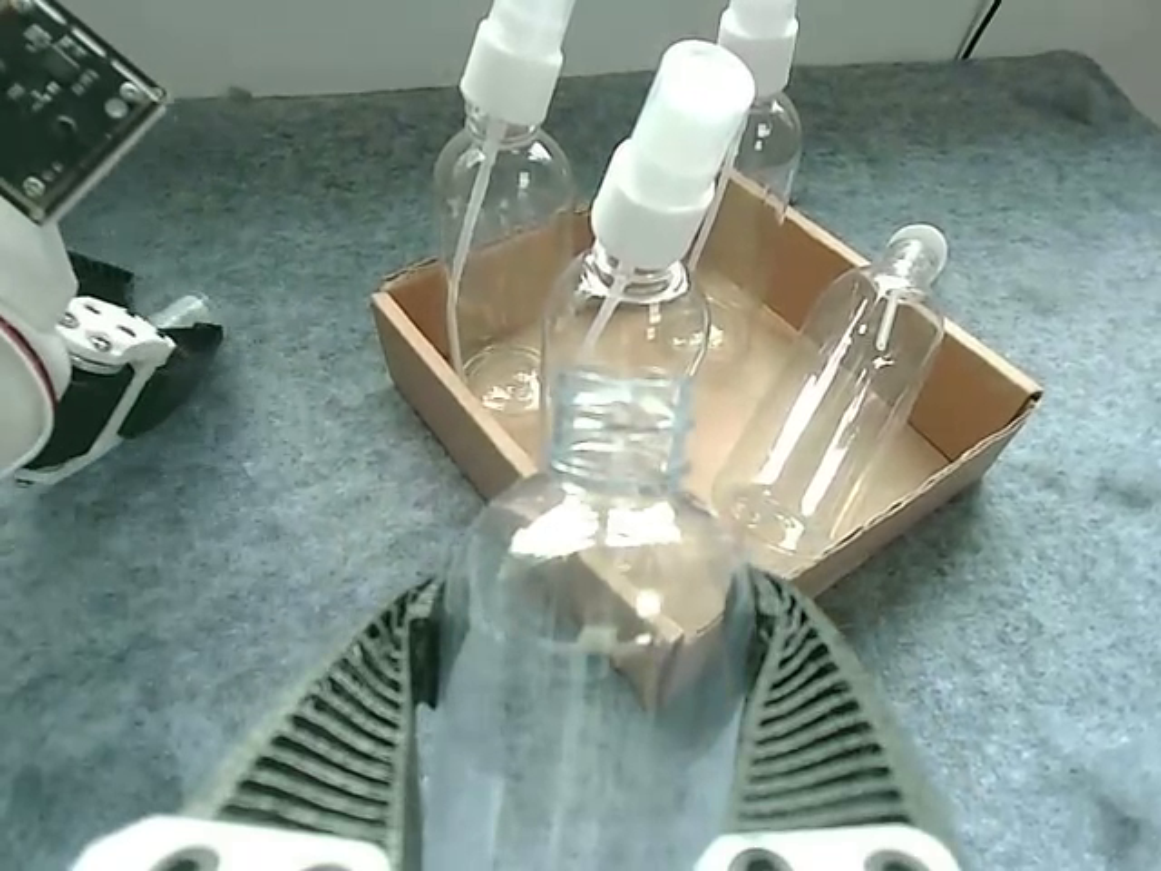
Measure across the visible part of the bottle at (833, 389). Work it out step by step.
Physical span ≈ 4.1 cm
Edges: (787, 363), (901, 427)
Apparent span = √((901 - 787)² + (427 - 363)²) = 131 px
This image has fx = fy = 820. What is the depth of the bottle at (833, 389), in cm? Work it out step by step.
Depth = focal length × physical span / apparent span = 820 × 4.1 / 131 = 25.7 cm
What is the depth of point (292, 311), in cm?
31.9
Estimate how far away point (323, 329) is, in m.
0.313
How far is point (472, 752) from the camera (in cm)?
11.2
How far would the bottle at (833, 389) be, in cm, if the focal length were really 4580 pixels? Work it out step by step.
Depth = focal length × physical span / apparent span = 4580 × 4.1 / 131 = 143.3 cm
